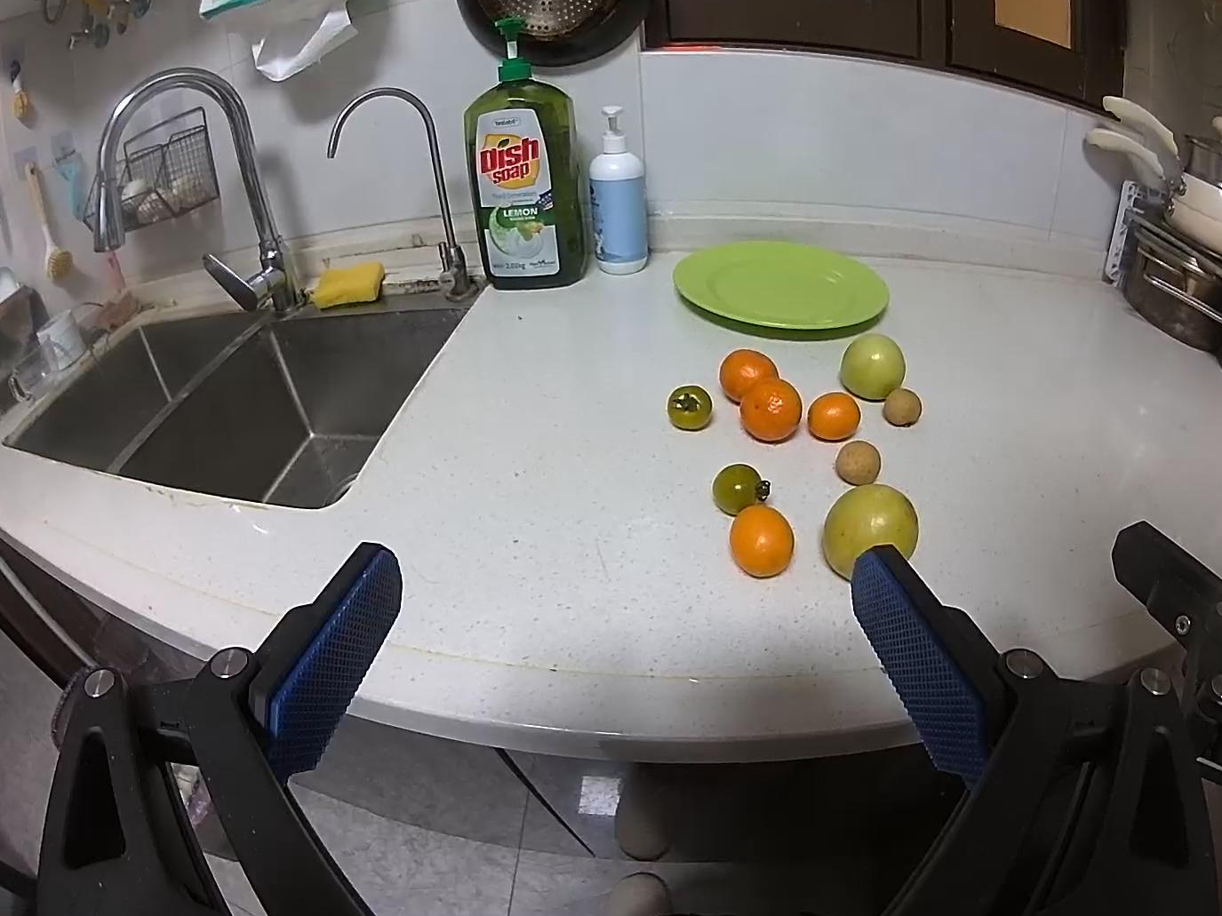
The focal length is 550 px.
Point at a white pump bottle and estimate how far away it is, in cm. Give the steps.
Position in the image: (618, 203)
Edges: (590, 193), (646, 188)
Size in the image = √((646 - 590)² + (193 - 188)²) = 56 px
Physical size ≈ 6.0 cm
Distance from the camera = focal length · physical size / size in the image = 550 · 6.0 / 56 = 58.9 cm
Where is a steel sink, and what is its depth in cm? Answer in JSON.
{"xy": [216, 403], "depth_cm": 54.1}
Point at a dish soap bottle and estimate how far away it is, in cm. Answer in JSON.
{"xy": [527, 190], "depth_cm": 52.1}
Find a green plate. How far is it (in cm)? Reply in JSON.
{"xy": [780, 288], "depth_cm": 54.9}
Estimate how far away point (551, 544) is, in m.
0.293
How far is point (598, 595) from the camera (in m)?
0.263
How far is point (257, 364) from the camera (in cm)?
61.8
